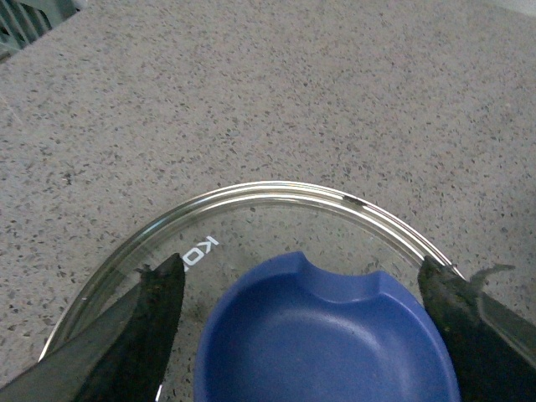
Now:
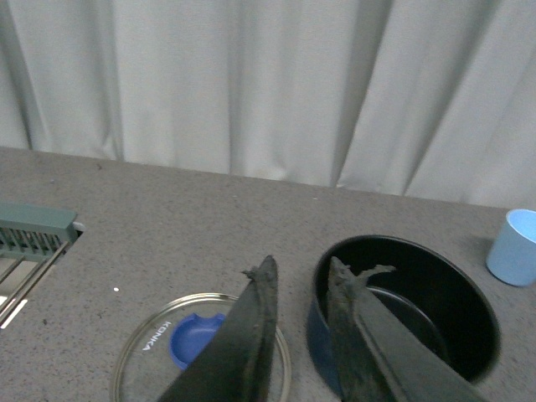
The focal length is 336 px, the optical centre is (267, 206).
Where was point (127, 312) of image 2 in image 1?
[127, 185]
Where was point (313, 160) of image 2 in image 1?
out of view
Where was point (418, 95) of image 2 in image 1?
out of view
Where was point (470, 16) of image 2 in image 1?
out of view
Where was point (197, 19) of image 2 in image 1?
out of view
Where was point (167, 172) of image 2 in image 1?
out of view
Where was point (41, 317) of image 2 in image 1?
out of view
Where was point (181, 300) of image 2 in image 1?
[252, 186]
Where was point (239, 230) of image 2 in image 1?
[388, 70]
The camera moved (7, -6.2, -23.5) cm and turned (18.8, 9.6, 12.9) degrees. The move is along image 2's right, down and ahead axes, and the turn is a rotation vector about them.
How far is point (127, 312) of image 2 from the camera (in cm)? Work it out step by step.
Match in image 1: (127, 185)
Lens distortion: small
With the camera's turn undone = (127, 185) rotated by (-18.8, -9.6, -12.9) degrees = (58, 345)
Shift in x = 58 - 127 = -69 px
Pixels from centre = 58 - 267 = -209 px
Depth = (focal length * move right - pixels from centre * move ahead) / shift = (336 * 7 - (-209) * (-23.5)) / (-69) = (2352 - 4911.5) / (-69) = -2559.5 / (-69) = 37.1 cm
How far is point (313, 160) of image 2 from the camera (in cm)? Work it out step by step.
Match in image 1: out of view, so can't triangulate
Depth by eye: about 58.3 cm
